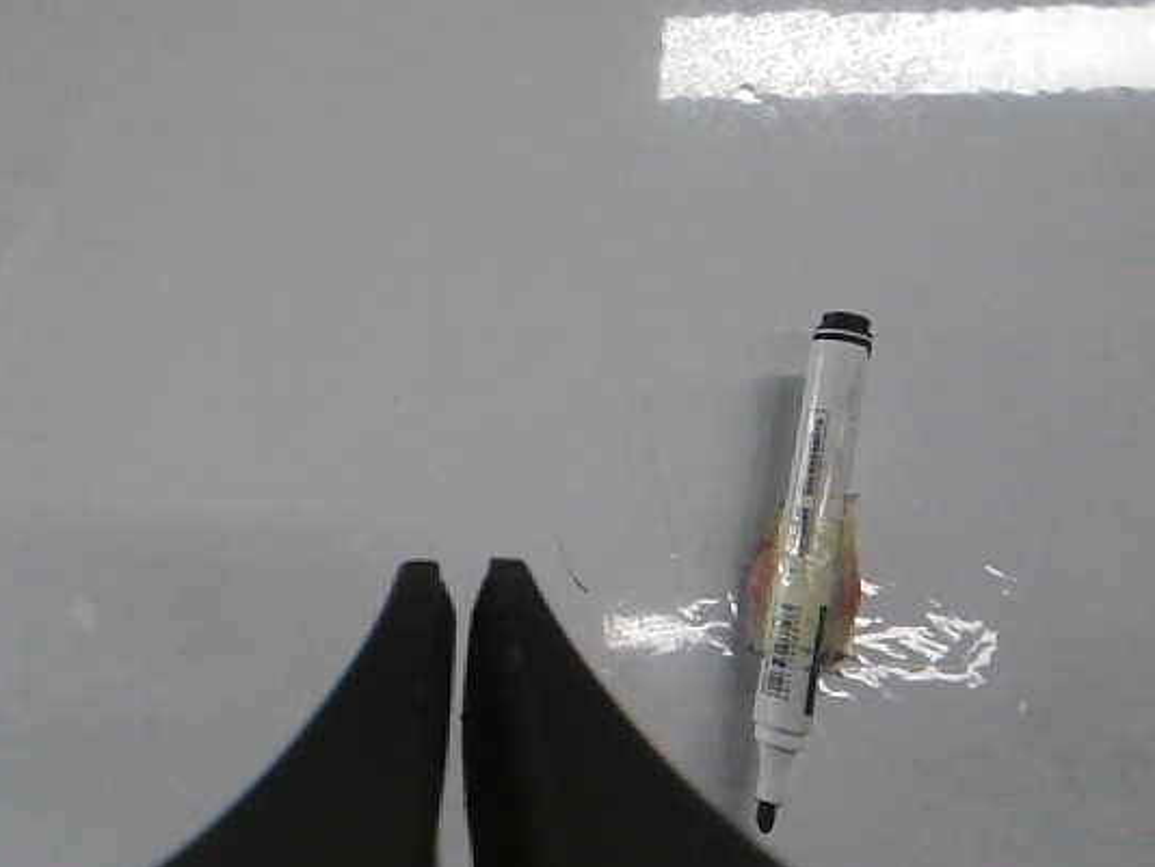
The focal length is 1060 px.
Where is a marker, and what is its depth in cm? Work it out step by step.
Location: (816, 517)
Endpoints: (757, 823), (854, 314)
Span in pixels = sqrt((854 - 757)^2 + (823 - 314)^2) = 518 px
Physical span: about 14.0 cm
Distance = focal length * physical span / span in pixels = 1060 * 14.0 / 518 = 28.6 cm
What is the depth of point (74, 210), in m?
0.345
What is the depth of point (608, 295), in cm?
33.0
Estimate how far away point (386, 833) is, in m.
0.066
